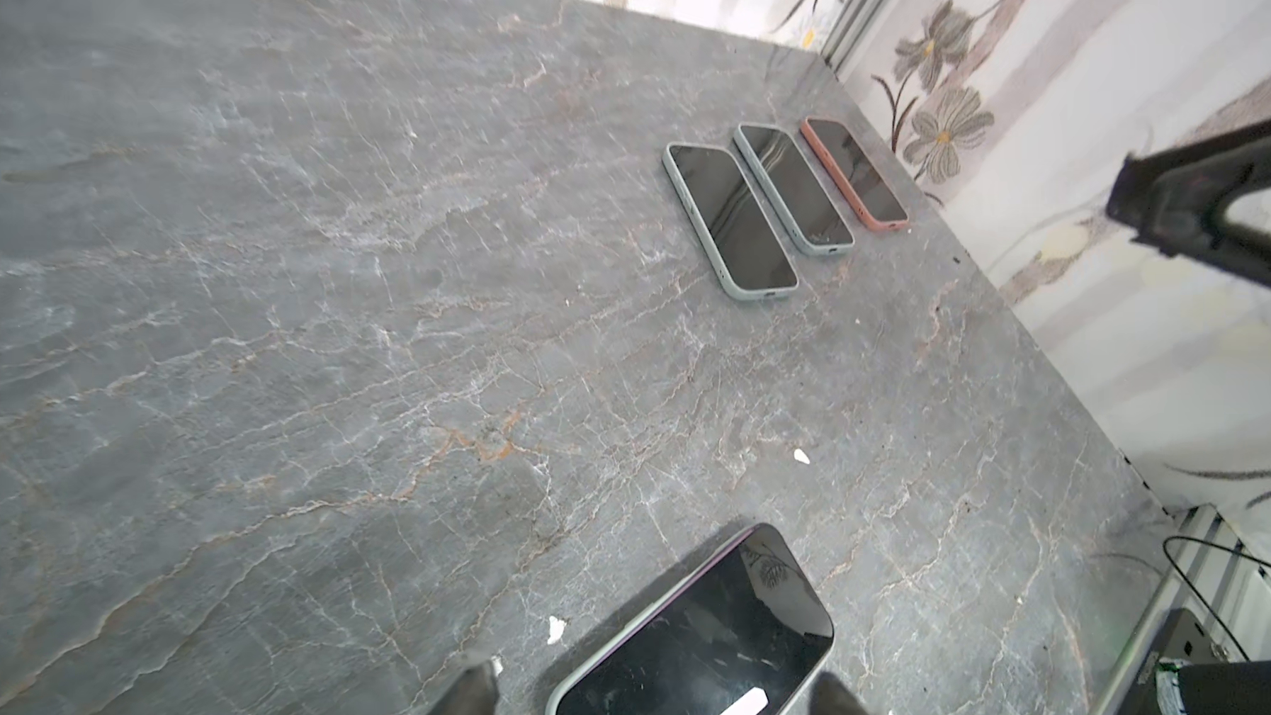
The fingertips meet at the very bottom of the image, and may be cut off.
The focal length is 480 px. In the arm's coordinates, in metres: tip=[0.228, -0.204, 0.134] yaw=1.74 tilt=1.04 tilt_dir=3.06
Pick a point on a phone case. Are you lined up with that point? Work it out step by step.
Phone case: pixel (803, 243)
Going straight down, the gripper lands at: (524, 705)
Offset right in the image ≈ 0.204 m
Offset up in the image ≈ 0.338 m
Image right, in the arm's axes = (cos(yaw), sin(yaw)) = (cos(1.74), sin(1.74)) = (-0.168, 0.986)
Image up, in the arm's axes = (-sin(yaw), cos(yaw)) = (-0.986, -0.168)
Move = offset right × image right + offset up × image up = 0.204 × (-0.168, 0.986) + 0.338 × (-0.986, -0.168) = (-0.368, 0.144) m
New position = tip + move = (0.228, -0.204) + (-0.368, 0.144) = (-0.140, -0.060) m
Length of the move = √((-0.368)² + 0.144²) = 0.395 m
Lined up (within 0.02 m)? 0.395 ≥ 0.02, so no
